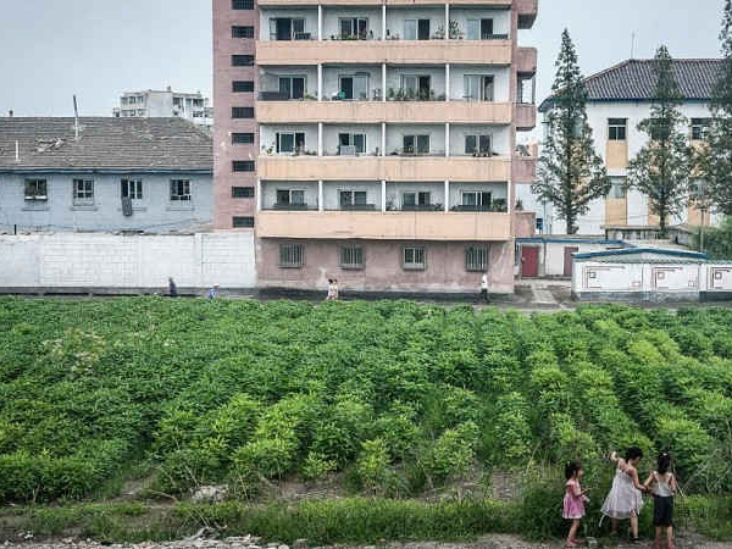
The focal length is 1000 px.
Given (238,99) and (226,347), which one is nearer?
(226,347)

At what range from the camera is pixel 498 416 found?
23.2 metres

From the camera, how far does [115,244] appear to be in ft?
150

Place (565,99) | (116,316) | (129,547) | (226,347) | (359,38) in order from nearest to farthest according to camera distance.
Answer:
(129,547), (226,347), (116,316), (359,38), (565,99)

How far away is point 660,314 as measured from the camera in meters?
36.4

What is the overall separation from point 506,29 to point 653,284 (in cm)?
1318

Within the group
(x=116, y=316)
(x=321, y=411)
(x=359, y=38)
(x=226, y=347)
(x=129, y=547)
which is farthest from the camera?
(x=359, y=38)

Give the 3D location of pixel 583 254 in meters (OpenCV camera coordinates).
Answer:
(9.69, -0.90, 44.42)

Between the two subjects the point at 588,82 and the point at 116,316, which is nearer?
the point at 116,316

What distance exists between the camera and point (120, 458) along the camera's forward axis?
825 inches

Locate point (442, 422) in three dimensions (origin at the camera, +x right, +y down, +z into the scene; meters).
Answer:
(1.78, 3.47, 23.38)

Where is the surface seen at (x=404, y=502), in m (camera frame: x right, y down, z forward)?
(0.72, 4.24, 18.61)

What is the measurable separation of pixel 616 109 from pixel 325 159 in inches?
917

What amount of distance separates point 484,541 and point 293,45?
103ft

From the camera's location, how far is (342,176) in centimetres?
4497

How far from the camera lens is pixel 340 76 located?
1808 inches

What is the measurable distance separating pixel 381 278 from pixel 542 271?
10167 millimetres

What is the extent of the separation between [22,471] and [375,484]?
22.4 ft

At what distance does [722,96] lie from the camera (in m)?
48.6

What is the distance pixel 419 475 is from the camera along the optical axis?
1993cm

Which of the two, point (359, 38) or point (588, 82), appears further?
point (588, 82)

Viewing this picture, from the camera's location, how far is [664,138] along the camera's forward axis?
171ft

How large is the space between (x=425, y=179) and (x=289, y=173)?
6.14 metres
